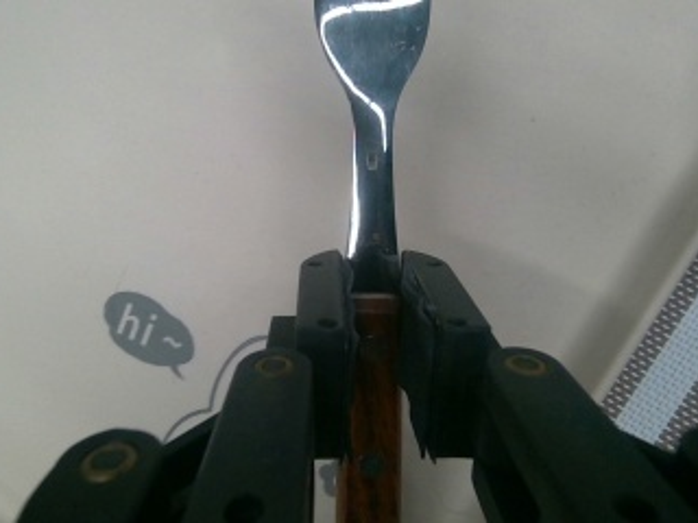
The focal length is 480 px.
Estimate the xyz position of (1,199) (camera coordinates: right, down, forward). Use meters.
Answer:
(-0.115, -0.021, 0.150)

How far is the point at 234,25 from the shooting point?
0.143 metres

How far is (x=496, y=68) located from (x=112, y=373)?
14.6cm

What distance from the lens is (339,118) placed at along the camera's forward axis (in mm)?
139

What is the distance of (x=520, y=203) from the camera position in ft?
0.434

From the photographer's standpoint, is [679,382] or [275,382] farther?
[679,382]

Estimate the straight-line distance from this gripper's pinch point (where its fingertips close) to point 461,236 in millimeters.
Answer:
37

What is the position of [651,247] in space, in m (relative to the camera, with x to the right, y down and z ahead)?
(0.079, -0.004, 0.126)

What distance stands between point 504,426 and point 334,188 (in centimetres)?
9.0

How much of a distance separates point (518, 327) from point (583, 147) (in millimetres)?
52

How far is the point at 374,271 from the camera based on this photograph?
0.097 metres

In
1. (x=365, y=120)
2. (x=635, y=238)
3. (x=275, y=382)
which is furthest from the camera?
(x=635, y=238)

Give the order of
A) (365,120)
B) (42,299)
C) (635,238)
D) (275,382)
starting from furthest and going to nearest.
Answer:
(42,299) → (635,238) → (365,120) → (275,382)

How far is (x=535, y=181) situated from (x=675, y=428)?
7.5 cm

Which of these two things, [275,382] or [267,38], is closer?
[275,382]

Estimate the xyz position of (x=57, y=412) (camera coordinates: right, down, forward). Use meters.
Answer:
(-0.093, 0.048, 0.146)

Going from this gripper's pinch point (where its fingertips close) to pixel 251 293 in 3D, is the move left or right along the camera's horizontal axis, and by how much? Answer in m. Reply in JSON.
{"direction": "left", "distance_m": 0.033}

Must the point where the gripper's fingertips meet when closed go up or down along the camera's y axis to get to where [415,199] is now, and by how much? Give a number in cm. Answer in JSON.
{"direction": "up", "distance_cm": 2.4}

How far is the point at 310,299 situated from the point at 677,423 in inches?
4.36

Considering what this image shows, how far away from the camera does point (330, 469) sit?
0.121m

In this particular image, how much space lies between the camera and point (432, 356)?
0.075m

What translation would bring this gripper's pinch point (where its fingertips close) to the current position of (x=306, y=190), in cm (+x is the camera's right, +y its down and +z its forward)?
(-1.6, -2.7, 2.7)

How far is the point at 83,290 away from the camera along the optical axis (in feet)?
0.480

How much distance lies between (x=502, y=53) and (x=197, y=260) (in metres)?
0.106

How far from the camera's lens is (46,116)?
0.490ft

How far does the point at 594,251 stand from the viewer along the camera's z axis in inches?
5.09
